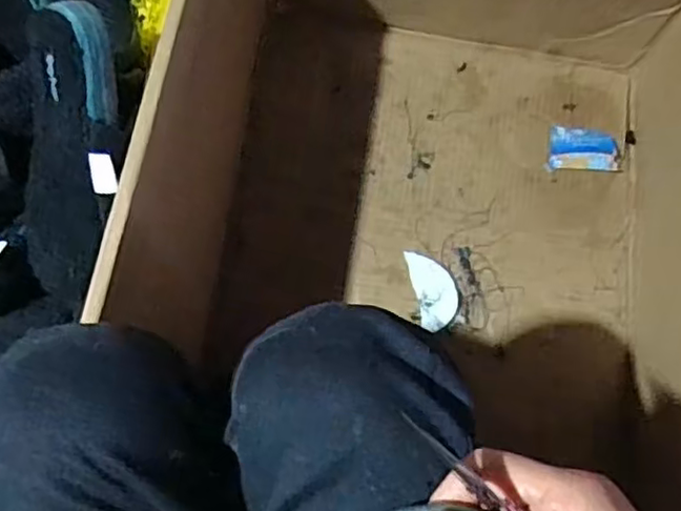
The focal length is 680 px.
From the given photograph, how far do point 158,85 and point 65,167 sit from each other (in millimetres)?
92

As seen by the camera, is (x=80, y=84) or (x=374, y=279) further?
(x=374, y=279)

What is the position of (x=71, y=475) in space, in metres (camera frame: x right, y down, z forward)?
(-0.107, 0.087, 0.270)

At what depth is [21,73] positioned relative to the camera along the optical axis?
52.5 centimetres

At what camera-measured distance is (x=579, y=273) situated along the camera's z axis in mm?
774

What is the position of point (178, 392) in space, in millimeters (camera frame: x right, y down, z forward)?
(-74, 63, 310)

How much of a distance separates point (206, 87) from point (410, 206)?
0.856ft

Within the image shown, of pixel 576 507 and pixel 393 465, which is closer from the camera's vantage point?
pixel 576 507

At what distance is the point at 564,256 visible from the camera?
0.78m

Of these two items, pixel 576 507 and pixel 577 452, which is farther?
pixel 577 452

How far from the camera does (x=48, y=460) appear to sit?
268 mm

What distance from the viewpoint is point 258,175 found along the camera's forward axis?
757 mm

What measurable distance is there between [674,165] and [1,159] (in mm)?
654

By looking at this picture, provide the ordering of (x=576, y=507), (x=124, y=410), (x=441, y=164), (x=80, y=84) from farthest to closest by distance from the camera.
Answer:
(x=441, y=164) → (x=80, y=84) → (x=124, y=410) → (x=576, y=507)

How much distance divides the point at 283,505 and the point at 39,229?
341mm

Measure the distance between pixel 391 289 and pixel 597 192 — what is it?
277 millimetres

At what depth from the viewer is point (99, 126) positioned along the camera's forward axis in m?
0.48

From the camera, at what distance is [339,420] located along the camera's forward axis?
291 mm

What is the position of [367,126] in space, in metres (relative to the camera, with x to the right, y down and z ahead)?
(0.032, -0.152, 0.805)

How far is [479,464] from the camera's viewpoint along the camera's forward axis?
271 mm

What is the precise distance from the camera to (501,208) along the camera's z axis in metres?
0.79

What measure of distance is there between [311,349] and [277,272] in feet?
1.39

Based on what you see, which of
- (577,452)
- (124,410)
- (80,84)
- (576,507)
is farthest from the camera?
(577,452)
